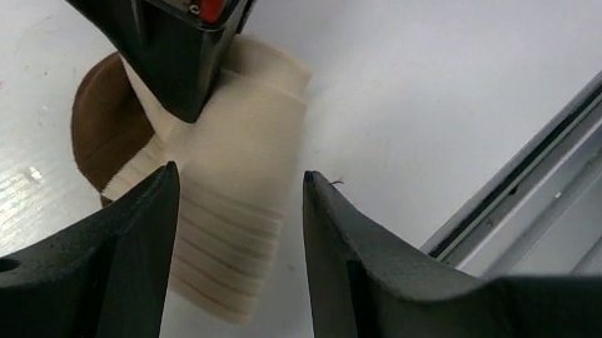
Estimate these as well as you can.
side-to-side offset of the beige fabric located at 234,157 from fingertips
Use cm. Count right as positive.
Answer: -0.3
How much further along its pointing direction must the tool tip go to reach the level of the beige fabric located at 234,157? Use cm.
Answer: 1.4
